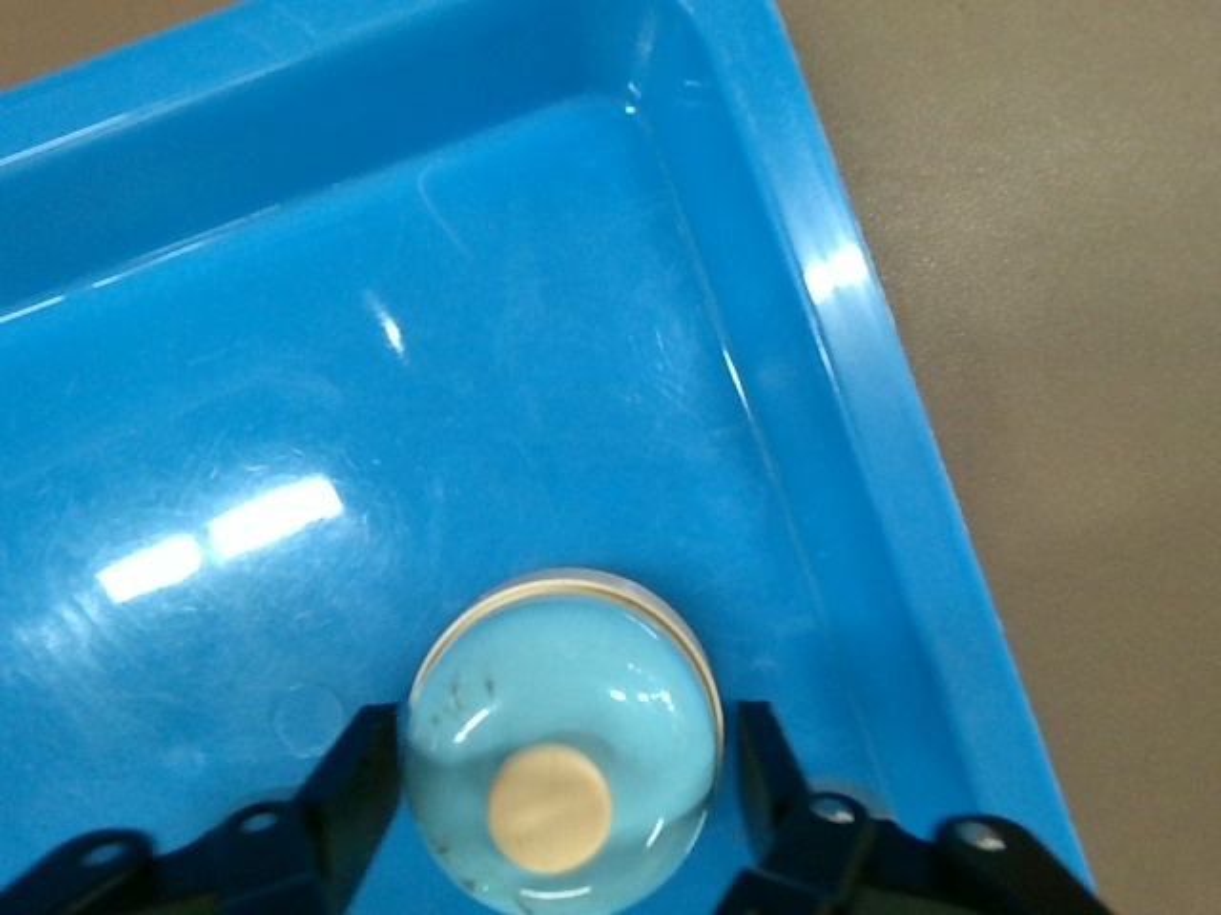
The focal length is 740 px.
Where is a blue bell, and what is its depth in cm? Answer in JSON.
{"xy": [561, 736], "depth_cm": 11.4}
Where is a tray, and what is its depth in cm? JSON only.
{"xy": [227, 458], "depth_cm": 16.2}
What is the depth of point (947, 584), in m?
0.129
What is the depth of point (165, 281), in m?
0.162
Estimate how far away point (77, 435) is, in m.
0.163
